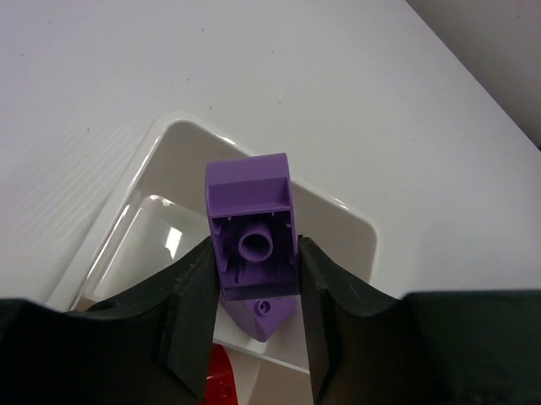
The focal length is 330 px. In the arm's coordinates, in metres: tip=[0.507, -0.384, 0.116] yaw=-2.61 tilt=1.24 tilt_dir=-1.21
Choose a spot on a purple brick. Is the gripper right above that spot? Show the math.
Purple brick: pixel (249, 190)
Where the gripper would land: (258, 243)
Gap right in the image ≈ -0.017 m
Gap up in the image ≈ 0.013 m
Image right, in the arm's axes = (cos(yaw), sin(yaw)) = (cos(-2.61), sin(-2.61)) = (-0.862, -0.507)
Image up, in the arm's axes = (-sin(yaw), cos(yaw)) = (0.507, -0.862)
Move = gap right * image right + gap up * image up = -0.017 * (-0.862, -0.507) + 0.013 * (0.507, -0.862) = (0.021, -0.003) m
Goal = tip + move = (0.507, -0.384) + (0.021, -0.003) = (0.528, -0.387) m
Distance to move = sqrt(0.021^2 + (-0.003)^2) = 0.021 m
Lined up (within 0.02 m)? 0.021 >= 0.02, so no
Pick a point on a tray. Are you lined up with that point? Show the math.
Tray: pixel (334, 205)
Where the gripper would land: (258, 243)
Gap right in the image ≈ 0.048 m
Gap up in the image ≈ 0.027 m
Image right, in the arm's axes = (cos(yaw), sin(yaw)) = (cos(-2.61), sin(-2.61)) = (-0.862, -0.507)
Image up, in the arm's axes = (-sin(yaw), cos(yaw)) = (0.507, -0.862)
Move = gap right * image right + gap up * image up = 0.048 * (-0.862, -0.507) + 0.027 * (0.507, -0.862) = (-0.028, -0.048) m
Goal = tip + move = (0.507, -0.384) + (-0.028, -0.048) = (0.479, -0.432) m
Distance to move = sqrt((-0.028)^2 + (-0.048)^2) = 0.056 m
Lined up (within 0.02 m)? 0.056 >= 0.02, so no
